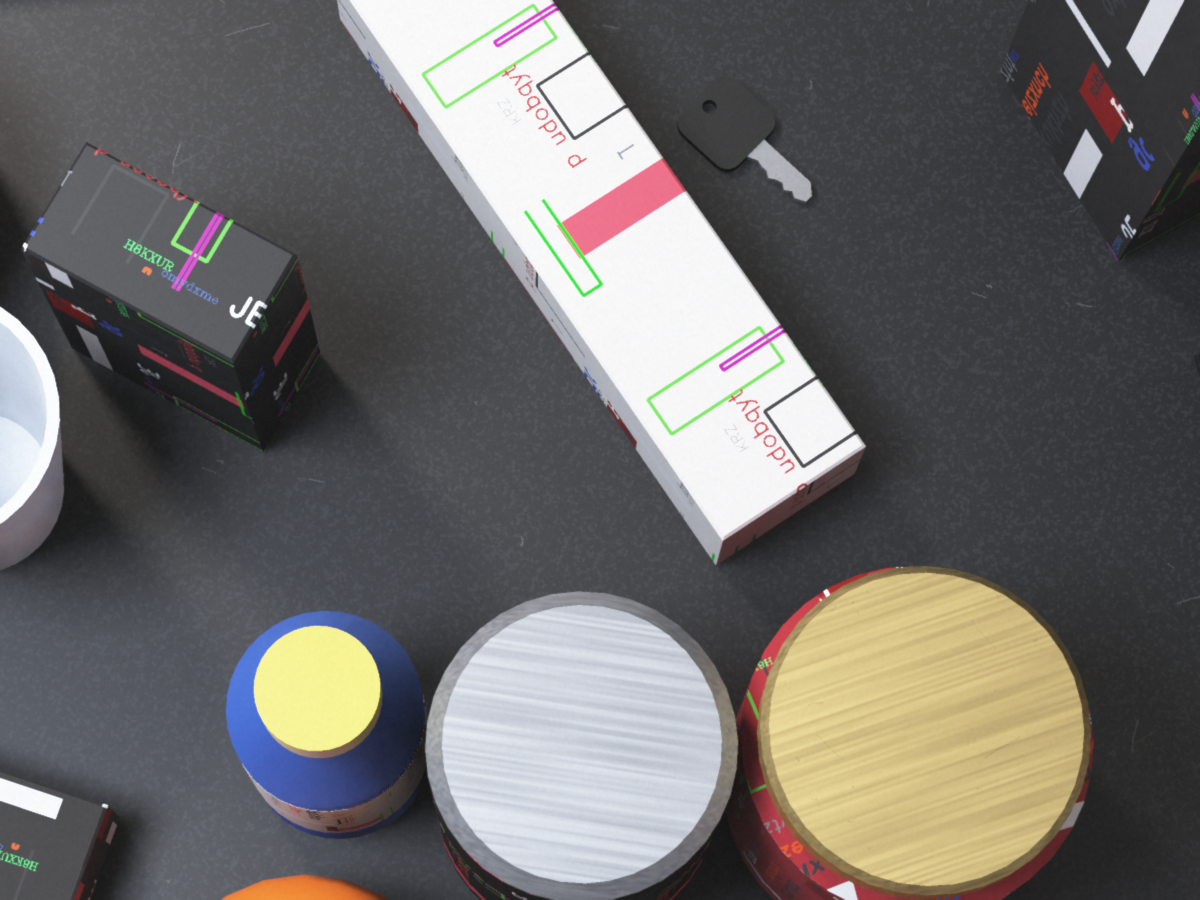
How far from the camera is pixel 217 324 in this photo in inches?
33.38

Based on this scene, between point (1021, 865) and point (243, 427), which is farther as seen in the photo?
point (243, 427)

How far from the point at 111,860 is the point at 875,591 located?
228 mm

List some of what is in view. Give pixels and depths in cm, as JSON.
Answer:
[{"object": "can", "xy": [580, 752], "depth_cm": 81.5}, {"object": "bottle", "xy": [330, 723], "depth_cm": 82.2}]

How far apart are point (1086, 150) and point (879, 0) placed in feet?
0.27

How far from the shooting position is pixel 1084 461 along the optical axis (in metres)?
0.95

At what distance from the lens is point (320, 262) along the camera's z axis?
0.95 metres

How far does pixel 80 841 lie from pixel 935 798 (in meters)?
0.23

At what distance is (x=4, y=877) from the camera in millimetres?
888

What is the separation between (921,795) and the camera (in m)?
0.82

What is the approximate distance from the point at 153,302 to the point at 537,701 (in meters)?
0.14

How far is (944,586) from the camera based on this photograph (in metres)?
0.83

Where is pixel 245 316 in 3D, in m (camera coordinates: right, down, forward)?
(-0.087, -0.033, 0.849)

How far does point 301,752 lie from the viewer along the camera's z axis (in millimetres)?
828

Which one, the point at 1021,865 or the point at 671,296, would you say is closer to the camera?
the point at 1021,865

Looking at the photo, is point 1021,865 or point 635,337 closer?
point 1021,865

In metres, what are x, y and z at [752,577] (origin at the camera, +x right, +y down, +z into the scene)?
(0.041, 0.034, 0.937)

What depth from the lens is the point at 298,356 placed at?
3.020 ft
